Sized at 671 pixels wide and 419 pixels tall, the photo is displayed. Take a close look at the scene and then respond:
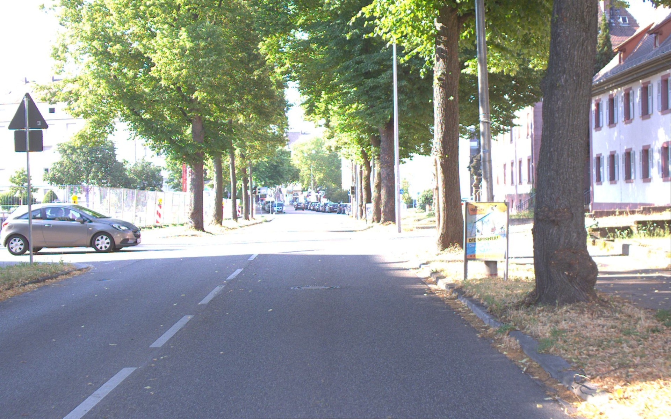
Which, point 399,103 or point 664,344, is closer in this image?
point 664,344

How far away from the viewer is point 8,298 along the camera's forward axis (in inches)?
724

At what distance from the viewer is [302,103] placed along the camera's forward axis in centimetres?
7959

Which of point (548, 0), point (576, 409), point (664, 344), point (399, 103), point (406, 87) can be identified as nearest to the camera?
point (576, 409)

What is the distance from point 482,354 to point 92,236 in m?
24.8

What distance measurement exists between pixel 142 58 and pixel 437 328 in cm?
3897

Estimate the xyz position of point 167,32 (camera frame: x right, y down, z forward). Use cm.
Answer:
(-750, -774, 5407)

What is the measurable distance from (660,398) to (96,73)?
48.4 meters

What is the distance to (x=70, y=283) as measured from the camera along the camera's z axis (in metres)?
21.3

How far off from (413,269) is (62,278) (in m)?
6.62

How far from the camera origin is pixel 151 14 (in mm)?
47591

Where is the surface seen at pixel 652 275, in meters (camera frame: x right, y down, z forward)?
(5.00, 1.10, 18.75)

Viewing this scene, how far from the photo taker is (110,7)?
49845mm

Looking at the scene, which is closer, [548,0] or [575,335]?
[575,335]

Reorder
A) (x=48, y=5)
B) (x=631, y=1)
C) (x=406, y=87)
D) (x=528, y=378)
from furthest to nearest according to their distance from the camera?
(x=48, y=5) > (x=406, y=87) > (x=631, y=1) > (x=528, y=378)

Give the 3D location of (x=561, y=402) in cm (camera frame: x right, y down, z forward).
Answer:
(163, 140, 857)

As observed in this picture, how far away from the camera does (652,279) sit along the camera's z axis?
1791 cm

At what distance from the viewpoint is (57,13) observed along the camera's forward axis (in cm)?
5258

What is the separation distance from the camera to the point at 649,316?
12.2 meters

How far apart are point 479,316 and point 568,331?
310 centimetres

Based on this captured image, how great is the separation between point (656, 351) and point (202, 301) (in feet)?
26.6

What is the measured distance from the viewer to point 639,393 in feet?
27.1

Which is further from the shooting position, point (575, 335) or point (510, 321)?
point (510, 321)
